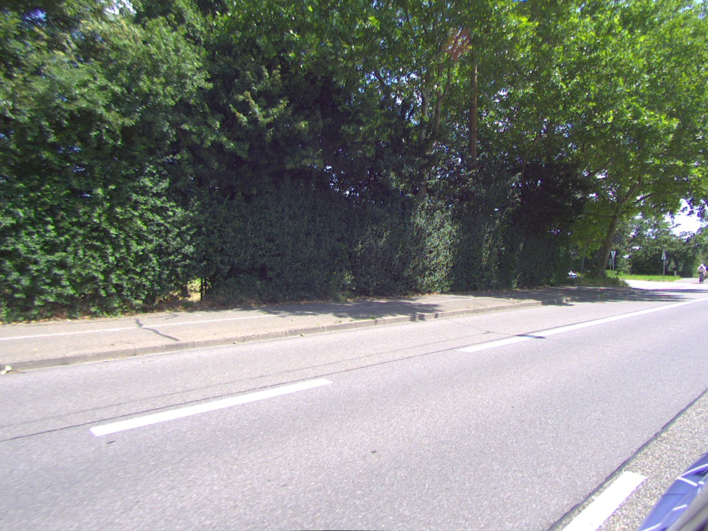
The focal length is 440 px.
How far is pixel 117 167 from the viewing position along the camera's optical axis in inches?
390

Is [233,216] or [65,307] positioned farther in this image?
[233,216]

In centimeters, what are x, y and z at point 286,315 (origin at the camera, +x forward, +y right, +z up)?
(1099, -171, -121)

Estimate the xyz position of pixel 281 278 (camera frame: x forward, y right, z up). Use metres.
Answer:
(13.31, -2.20, -0.38)

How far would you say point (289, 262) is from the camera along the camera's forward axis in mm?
13552

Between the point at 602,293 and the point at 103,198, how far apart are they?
20.8 meters

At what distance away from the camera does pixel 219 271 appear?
12162 millimetres

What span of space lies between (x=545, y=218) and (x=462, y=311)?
1326 cm

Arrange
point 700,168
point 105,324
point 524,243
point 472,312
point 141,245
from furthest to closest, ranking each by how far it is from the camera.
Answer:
point 700,168 → point 524,243 → point 472,312 → point 141,245 → point 105,324

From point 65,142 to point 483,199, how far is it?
1595cm

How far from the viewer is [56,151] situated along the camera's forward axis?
30.9 feet

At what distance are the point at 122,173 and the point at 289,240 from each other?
4976mm

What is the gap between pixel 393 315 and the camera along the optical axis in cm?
1170

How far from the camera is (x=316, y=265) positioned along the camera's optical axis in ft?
46.6

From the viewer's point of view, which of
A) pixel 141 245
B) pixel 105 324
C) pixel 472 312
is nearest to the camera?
pixel 105 324

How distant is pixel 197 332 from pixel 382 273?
8.71 meters

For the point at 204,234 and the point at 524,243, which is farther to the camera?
the point at 524,243

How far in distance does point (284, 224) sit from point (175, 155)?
3.81 metres

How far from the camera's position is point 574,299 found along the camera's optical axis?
19018 mm

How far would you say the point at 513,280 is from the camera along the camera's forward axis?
22084 mm

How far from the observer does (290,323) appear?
32.5 ft

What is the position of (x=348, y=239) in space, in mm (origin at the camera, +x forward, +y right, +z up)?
(15103, -205, 851)

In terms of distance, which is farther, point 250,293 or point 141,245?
point 250,293
